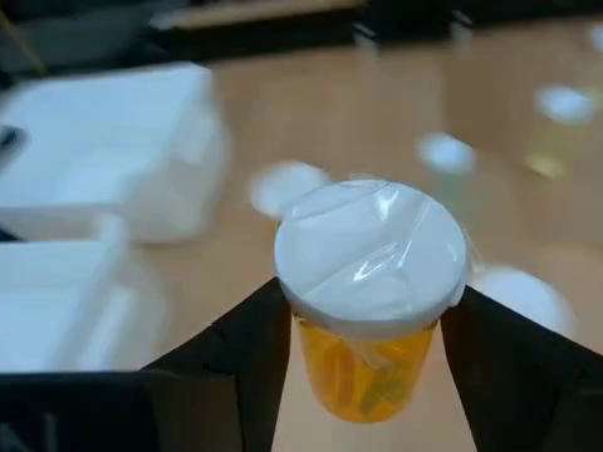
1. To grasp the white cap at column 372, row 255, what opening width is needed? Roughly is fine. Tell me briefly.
Close to 4 cm.
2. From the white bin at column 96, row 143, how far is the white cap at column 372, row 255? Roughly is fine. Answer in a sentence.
It's about 42 cm.
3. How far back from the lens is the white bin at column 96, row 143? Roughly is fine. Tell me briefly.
Looks like 41 cm.
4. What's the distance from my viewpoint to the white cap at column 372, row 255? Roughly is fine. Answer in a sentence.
Its depth is about 9 cm.
